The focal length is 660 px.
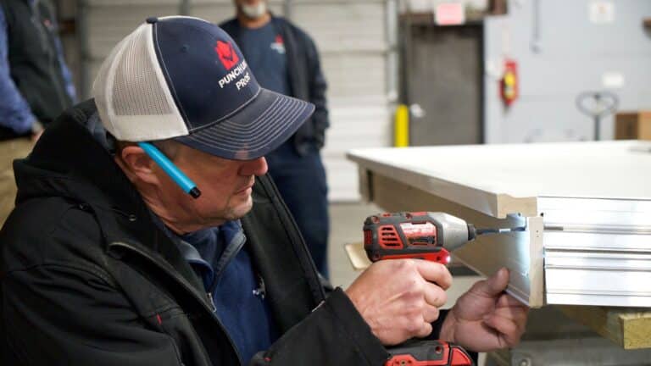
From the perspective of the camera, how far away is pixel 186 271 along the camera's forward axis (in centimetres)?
117

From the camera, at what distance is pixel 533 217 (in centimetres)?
112

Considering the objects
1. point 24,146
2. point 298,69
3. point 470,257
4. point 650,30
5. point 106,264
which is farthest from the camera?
point 650,30

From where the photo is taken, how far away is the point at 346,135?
26.1ft

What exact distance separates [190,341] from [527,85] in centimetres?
664

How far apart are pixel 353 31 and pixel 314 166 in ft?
14.2

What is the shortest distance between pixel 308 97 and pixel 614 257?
10.1 ft

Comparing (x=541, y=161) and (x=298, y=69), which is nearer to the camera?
(x=541, y=161)

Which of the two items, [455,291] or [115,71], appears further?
[455,291]

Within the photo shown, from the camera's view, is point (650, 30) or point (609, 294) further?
point (650, 30)

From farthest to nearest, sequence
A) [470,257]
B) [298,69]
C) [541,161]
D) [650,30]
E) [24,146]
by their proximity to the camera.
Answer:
[650,30] → [298,69] → [24,146] → [541,161] → [470,257]

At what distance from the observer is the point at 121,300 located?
107 cm

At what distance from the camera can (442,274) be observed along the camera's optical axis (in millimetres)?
1264

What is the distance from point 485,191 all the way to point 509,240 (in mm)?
129

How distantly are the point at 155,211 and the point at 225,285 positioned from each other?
0.25m

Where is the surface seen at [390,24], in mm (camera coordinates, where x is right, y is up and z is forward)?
(764, 1872, 7820)

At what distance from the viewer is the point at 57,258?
41.7 inches

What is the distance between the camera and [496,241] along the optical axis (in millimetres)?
1344

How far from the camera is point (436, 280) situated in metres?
1.26

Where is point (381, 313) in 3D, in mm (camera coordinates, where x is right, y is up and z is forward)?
(104, -240, 1224)

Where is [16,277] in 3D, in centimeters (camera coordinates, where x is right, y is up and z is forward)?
(-50, -15, 106)

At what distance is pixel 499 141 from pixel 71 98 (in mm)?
5189

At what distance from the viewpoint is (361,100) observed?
7.96 m
